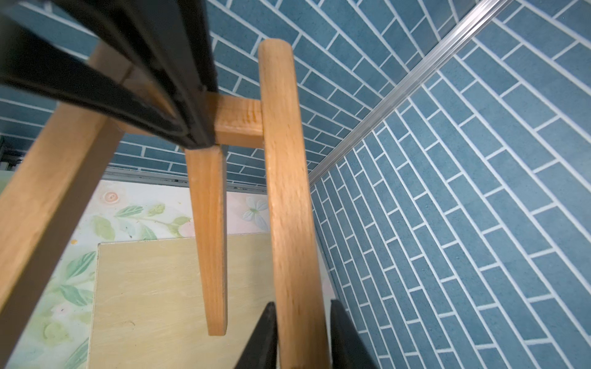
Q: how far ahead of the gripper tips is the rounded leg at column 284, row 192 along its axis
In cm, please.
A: 1.4 cm from the fingertips.
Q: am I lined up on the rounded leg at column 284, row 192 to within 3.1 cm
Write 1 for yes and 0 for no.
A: 0
